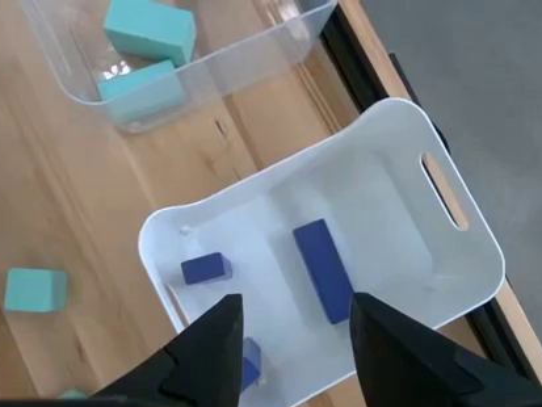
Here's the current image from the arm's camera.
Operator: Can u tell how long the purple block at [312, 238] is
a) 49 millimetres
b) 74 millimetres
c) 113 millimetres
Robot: b) 74 millimetres
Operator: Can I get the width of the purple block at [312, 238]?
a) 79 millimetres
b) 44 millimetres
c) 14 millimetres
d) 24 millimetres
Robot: d) 24 millimetres
